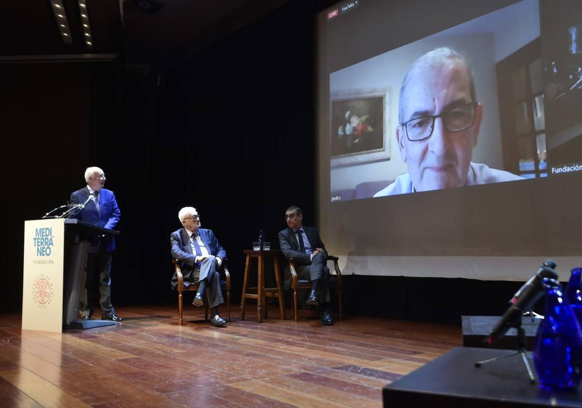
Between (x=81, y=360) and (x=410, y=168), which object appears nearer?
(x=81, y=360)

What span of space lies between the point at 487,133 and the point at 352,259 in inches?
68.6

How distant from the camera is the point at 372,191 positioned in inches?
188

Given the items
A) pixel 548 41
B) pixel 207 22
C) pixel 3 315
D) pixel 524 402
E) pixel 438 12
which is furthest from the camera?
pixel 207 22

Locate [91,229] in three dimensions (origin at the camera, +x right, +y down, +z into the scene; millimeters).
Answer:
(-1558, 198, 4126)

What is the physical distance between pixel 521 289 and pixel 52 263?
12.3 ft

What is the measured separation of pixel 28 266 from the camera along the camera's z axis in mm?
4197

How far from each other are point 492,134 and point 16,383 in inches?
132

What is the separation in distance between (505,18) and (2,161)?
19.5 feet

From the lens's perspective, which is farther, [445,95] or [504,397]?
[445,95]

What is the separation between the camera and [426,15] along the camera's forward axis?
440cm

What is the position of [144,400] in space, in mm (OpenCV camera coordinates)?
(-550, 740, 1985)

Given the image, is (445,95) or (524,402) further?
(445,95)

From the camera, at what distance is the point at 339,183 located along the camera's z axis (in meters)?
5.12

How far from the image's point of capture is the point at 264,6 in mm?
6028

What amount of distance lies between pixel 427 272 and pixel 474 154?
1.03 meters

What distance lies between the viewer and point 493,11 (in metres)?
3.90

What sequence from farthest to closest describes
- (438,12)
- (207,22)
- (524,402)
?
(207,22) > (438,12) > (524,402)

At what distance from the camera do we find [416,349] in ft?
10.2

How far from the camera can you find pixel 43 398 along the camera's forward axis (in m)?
2.02

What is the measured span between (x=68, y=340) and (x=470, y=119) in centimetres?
332

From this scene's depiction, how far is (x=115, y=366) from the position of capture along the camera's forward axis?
2.67 meters

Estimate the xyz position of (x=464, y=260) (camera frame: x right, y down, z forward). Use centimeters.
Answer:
(134, 43, 407)
